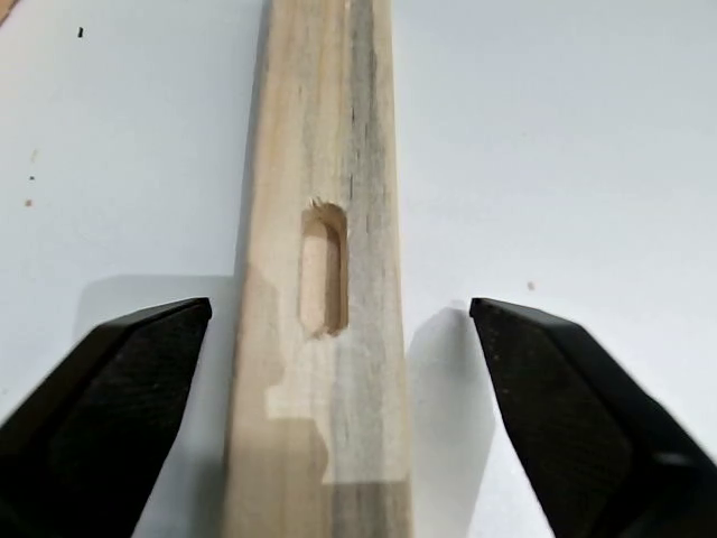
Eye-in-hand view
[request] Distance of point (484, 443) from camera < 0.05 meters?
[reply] No.
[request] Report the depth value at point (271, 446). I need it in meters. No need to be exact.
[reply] 0.08
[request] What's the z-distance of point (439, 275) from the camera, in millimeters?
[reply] 113
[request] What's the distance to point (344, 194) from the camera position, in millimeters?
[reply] 94
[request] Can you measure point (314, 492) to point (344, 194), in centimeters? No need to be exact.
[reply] 7
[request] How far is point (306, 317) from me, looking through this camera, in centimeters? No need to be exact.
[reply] 8
